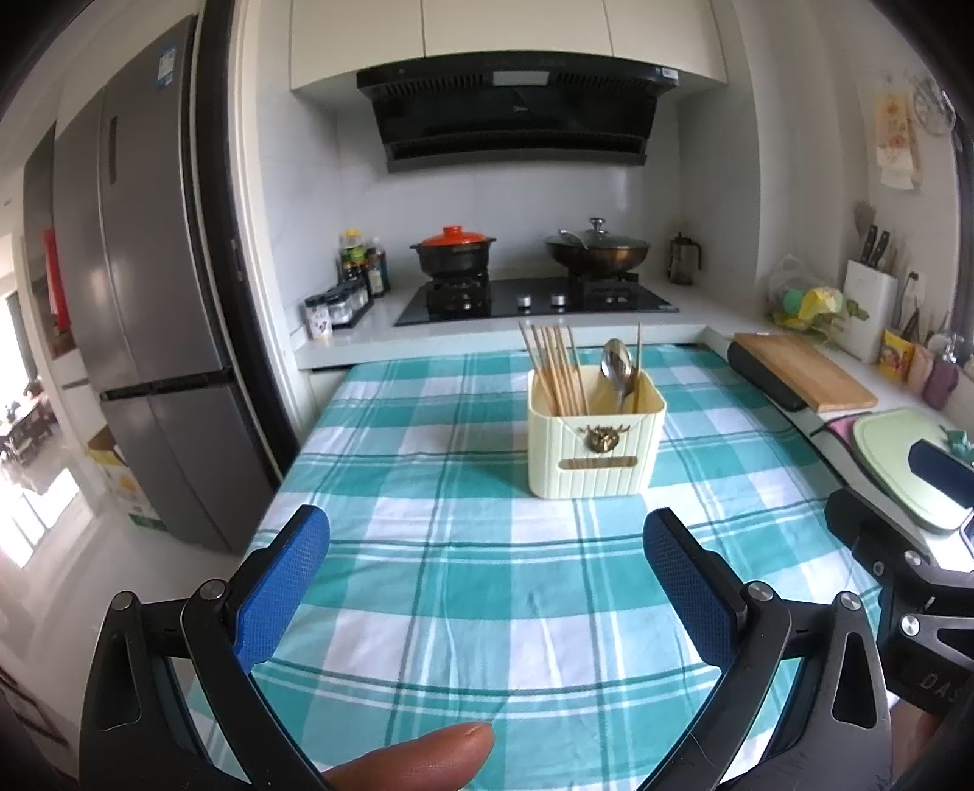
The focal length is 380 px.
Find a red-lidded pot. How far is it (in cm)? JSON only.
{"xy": [455, 254], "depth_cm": 98.1}
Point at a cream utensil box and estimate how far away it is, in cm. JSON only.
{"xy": [600, 454], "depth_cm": 42.3}
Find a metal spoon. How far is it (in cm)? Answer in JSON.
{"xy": [616, 364], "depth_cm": 48.4}
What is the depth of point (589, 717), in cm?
22.4
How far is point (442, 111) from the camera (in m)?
0.891
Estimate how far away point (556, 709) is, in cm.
23.7
